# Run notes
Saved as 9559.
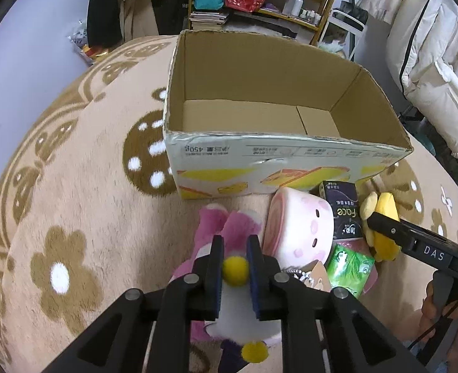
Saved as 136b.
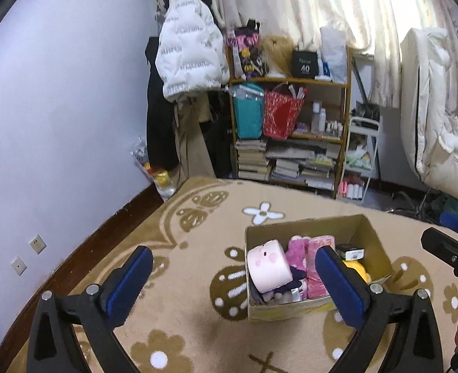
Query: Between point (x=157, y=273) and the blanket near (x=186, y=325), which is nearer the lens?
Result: The blanket near (x=186, y=325).
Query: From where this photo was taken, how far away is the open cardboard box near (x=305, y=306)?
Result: 219 mm.
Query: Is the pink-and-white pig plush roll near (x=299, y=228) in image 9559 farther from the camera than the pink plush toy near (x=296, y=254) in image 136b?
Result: Nope.
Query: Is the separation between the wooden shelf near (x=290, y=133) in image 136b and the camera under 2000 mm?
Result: Yep.
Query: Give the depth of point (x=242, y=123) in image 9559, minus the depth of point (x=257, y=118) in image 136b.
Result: -792 mm.
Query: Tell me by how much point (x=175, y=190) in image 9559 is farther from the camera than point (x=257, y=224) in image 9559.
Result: 62 mm.
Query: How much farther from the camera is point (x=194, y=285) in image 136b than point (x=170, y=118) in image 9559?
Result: 242 mm.
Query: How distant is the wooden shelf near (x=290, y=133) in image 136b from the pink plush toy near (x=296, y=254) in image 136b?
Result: 870 mm.
